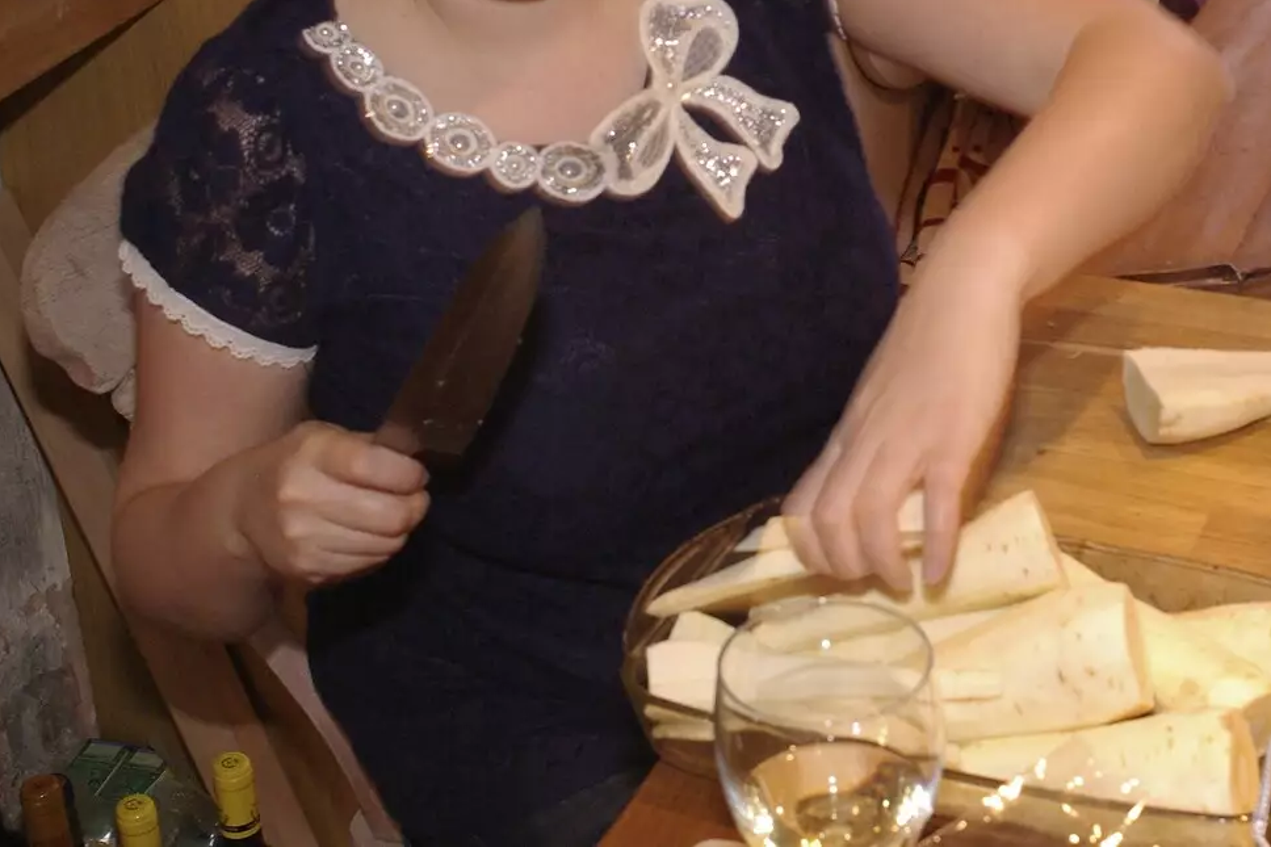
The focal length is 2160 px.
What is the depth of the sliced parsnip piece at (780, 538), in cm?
100.8
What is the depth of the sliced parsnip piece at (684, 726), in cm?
91.0
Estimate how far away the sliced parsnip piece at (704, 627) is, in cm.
93.6
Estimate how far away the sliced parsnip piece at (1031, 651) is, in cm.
89.6
